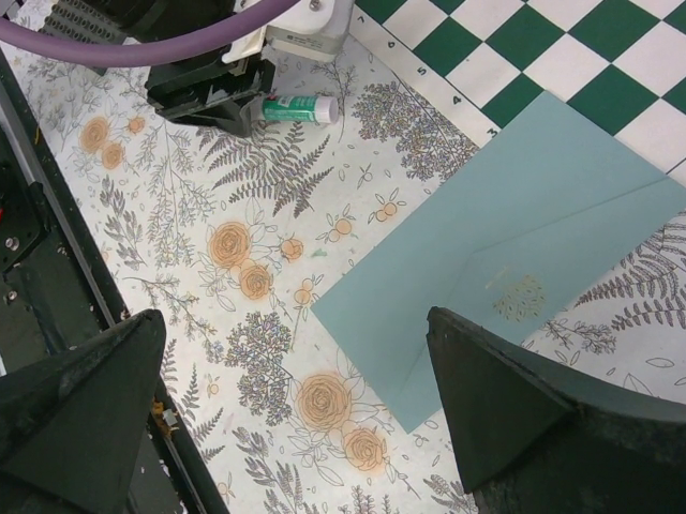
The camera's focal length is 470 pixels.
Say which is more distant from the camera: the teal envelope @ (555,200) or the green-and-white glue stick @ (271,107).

green-and-white glue stick

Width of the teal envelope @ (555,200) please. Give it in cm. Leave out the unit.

11.0

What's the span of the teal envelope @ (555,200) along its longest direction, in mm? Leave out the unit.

219

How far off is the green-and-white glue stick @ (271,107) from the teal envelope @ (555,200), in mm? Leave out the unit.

220

